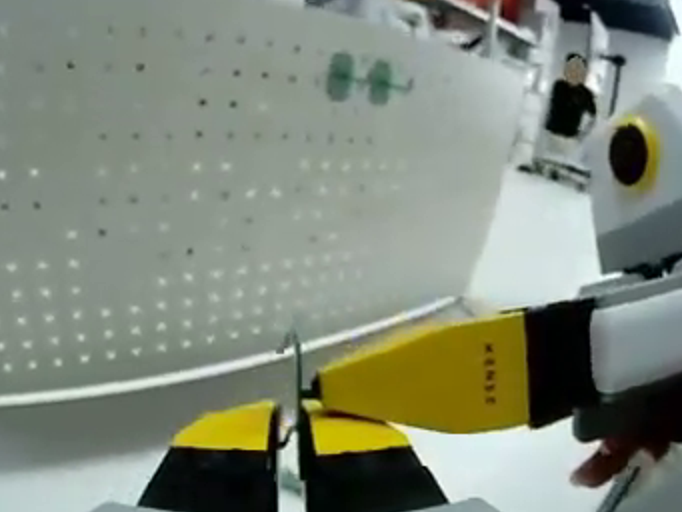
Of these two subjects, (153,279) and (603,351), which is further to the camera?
(153,279)

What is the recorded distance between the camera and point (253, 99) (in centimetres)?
31.9

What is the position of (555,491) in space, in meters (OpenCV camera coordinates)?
(0.227, 0.247, 0.352)

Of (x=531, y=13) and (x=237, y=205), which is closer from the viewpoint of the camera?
(x=237, y=205)

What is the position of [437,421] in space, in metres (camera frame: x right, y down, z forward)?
(0.022, 0.038, 0.090)

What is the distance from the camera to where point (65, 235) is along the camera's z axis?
10.76 inches

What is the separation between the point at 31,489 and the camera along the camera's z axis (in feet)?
0.78

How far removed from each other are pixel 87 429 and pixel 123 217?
20.3cm

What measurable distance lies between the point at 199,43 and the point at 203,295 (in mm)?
222

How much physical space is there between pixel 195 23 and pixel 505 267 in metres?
0.77

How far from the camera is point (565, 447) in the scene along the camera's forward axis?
410mm

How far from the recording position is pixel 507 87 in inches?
21.00

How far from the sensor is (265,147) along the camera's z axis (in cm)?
34.7

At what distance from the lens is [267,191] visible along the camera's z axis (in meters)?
0.37

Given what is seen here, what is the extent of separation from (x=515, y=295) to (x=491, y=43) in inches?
132.40

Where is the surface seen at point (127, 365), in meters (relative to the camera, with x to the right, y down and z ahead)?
(-0.200, 0.110, 0.362)

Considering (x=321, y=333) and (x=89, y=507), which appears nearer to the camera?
(x=89, y=507)

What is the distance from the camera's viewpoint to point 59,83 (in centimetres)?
22.2

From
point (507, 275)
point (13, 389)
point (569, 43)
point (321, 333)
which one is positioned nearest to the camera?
point (13, 389)

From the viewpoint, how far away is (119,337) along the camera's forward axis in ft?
1.13

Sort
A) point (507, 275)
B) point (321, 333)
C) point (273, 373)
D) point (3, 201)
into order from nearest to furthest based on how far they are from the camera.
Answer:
point (3, 201) → point (273, 373) → point (321, 333) → point (507, 275)

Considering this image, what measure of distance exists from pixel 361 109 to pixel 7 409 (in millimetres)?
454

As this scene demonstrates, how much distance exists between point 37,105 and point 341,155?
27.3 centimetres
